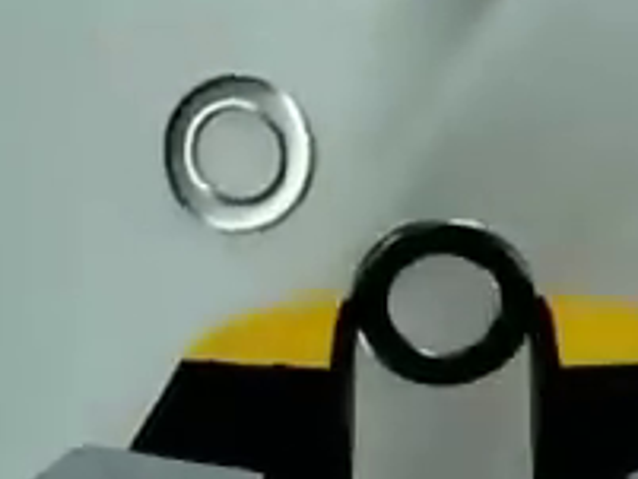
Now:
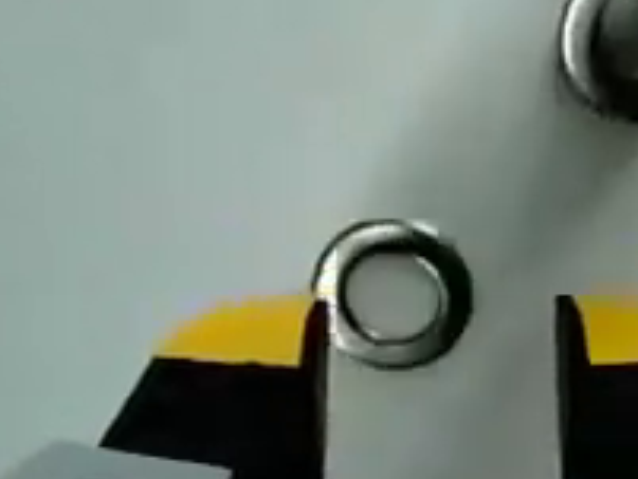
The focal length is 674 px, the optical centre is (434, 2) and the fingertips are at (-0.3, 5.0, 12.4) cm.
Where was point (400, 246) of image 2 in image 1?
[248, 101]
